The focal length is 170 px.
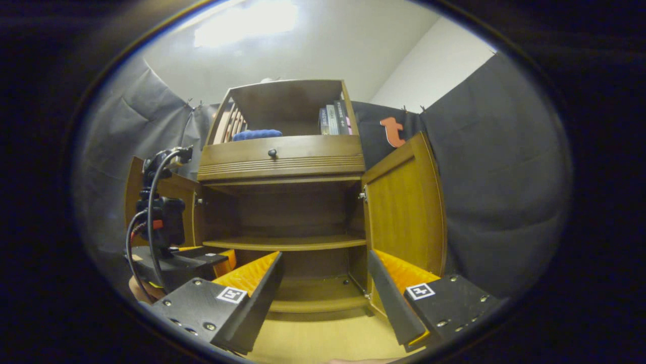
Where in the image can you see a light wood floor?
(318, 338)

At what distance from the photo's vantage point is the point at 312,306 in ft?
1.383

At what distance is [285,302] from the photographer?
1.471 feet

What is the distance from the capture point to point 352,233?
66.4 centimetres

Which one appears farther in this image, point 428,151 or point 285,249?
point 285,249

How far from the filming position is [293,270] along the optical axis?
71.0cm

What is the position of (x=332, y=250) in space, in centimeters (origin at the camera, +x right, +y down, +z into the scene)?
(4.5, 36.9, 75.6)

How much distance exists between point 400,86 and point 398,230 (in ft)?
7.254

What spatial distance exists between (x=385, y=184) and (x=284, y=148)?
317 mm

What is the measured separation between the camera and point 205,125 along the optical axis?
0.786 m

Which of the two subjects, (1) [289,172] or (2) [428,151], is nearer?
(2) [428,151]

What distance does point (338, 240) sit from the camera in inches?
21.13

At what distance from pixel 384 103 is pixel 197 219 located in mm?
2562

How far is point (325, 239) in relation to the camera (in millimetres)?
591

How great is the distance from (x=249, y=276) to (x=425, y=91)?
6.269 feet

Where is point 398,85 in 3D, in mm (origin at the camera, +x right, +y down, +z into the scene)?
(1008, -1536, 1598)

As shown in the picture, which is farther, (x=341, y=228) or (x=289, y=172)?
(x=341, y=228)

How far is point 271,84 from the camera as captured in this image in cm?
60.5
